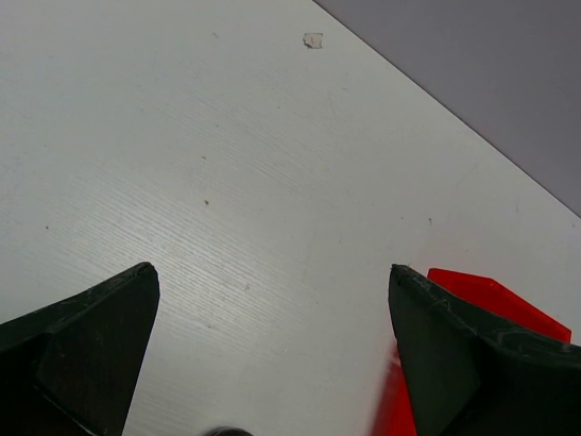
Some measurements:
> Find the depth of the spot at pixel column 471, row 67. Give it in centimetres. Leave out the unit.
51.8
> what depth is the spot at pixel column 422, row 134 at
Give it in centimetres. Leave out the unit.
55.3
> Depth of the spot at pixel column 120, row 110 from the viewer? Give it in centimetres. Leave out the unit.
38.9
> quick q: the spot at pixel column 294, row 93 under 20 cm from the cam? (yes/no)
No
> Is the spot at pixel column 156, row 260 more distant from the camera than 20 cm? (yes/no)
Yes
